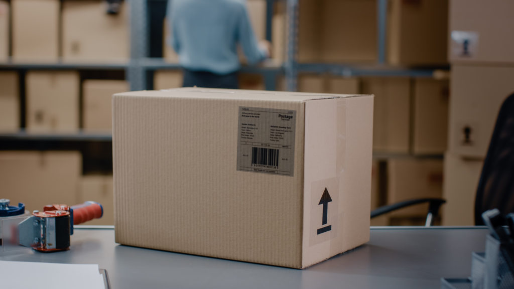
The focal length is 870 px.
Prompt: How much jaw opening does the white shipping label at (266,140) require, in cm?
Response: about 10.2 centimetres

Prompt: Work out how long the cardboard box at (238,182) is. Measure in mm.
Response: about 403 millimetres

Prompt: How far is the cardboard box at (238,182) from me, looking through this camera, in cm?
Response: about 135.1 centimetres

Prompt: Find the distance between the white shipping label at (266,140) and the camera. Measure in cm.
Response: about 132.0 centimetres

